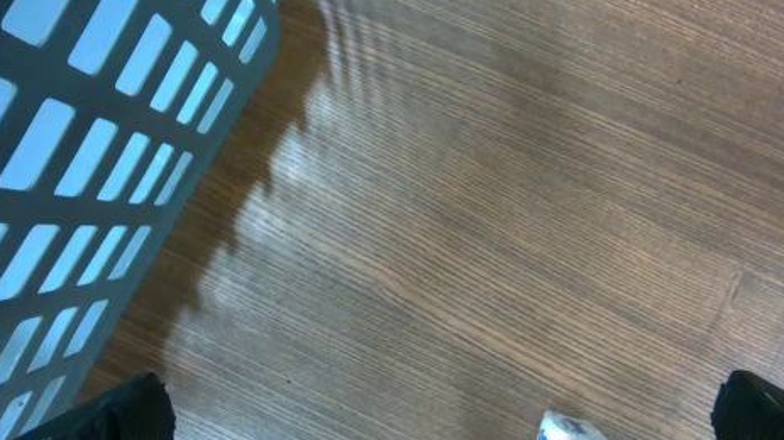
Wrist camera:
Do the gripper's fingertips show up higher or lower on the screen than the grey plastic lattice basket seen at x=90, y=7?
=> lower
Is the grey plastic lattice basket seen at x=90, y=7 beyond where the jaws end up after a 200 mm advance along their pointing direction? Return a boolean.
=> false
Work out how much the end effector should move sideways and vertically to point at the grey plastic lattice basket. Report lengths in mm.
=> left by 90 mm, up by 57 mm
